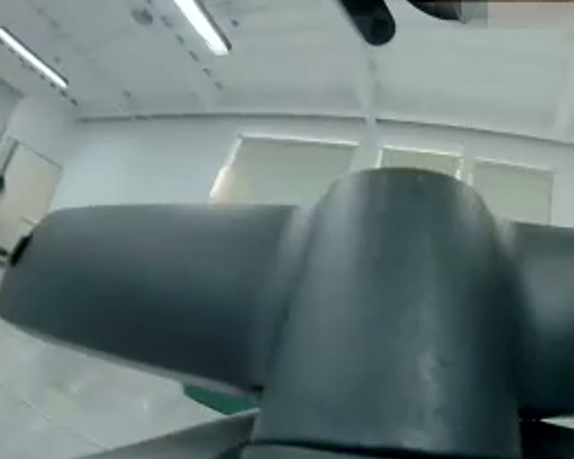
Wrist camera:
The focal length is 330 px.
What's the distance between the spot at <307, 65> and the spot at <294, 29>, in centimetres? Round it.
Roughly 40 centimetres.
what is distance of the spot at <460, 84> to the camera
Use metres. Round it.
I'd say 2.30 metres.
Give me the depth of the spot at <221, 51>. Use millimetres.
Its depth is about 2600 millimetres.
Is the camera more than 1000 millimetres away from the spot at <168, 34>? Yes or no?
yes
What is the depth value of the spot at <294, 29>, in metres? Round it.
I'd say 2.51 metres.
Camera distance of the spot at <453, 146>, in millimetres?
It's about 2667 millimetres away.
